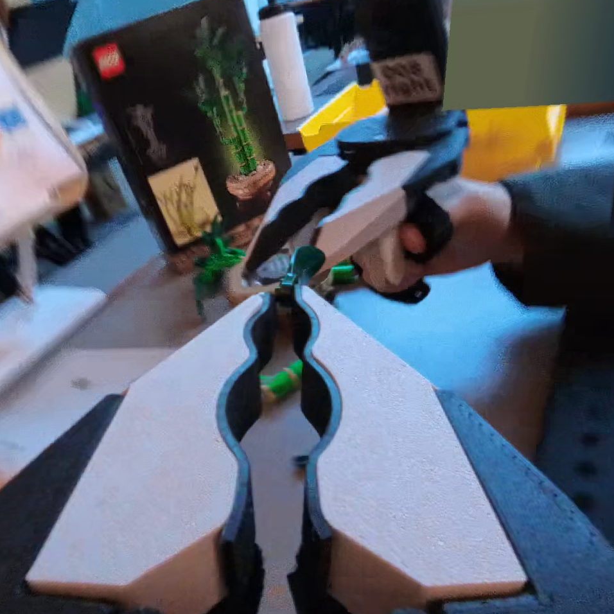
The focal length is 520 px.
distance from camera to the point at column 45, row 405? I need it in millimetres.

470 mm

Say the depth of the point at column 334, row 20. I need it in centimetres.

470 cm

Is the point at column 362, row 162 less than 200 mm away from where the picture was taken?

no

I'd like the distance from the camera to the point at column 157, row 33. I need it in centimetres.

55 cm

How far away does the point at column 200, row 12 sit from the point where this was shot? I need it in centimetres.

57 cm

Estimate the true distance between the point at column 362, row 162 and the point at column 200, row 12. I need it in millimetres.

374 mm

